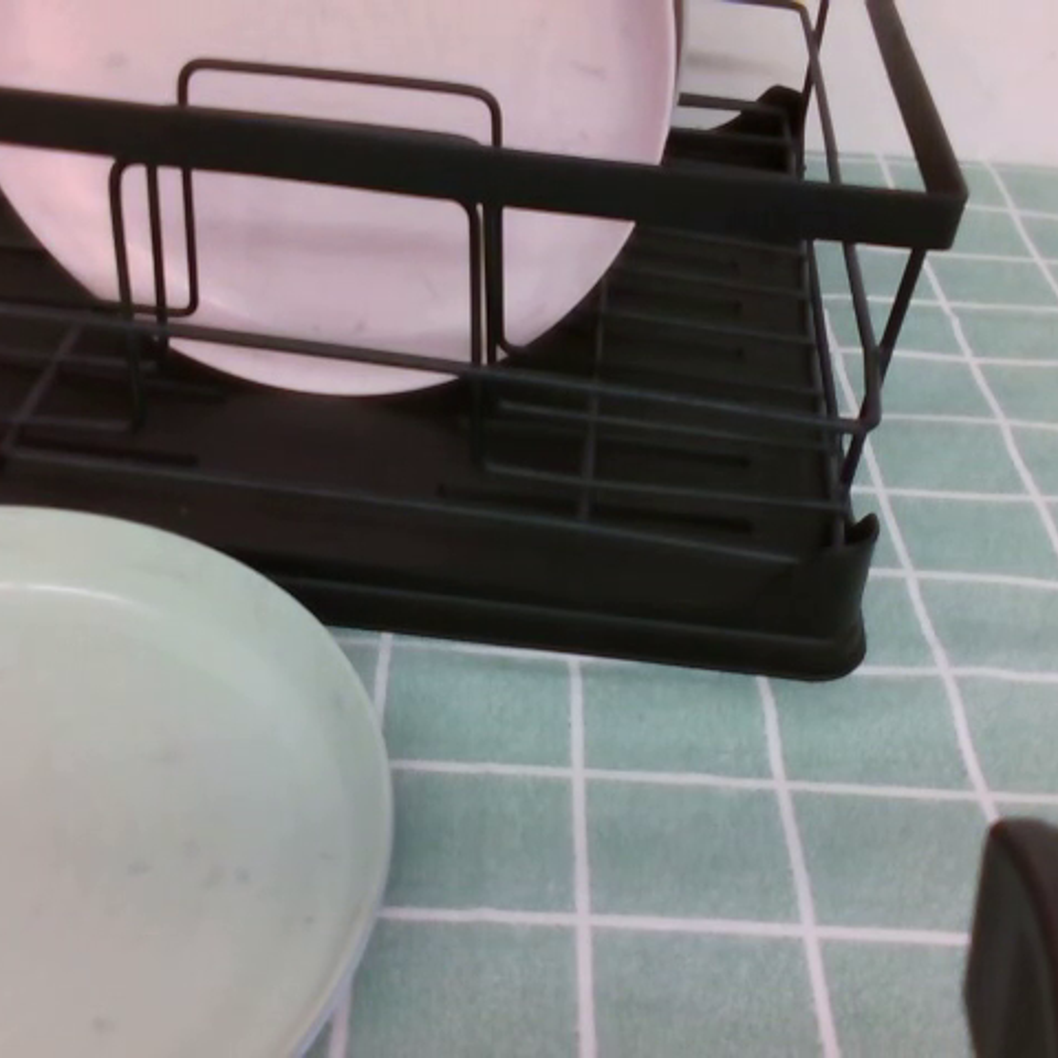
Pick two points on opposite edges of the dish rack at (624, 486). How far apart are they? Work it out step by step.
True size ≈ 15.7 cm
Opposite edges: (404, 80), (404, 631)
Apparent size = 631 - 80 = 551 px
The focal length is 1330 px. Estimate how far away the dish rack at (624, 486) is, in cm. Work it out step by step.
Depth = focal length × true size / apparent size = 1330 × 15.7 / 551 = 37.9 cm
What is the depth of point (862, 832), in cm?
31.8
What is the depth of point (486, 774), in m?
0.32
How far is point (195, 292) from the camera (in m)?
0.40
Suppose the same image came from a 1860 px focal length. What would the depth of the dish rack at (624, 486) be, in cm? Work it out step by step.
Depth = focal length × true size / apparent size = 1860 × 15.7 / 551 = 53.0 cm
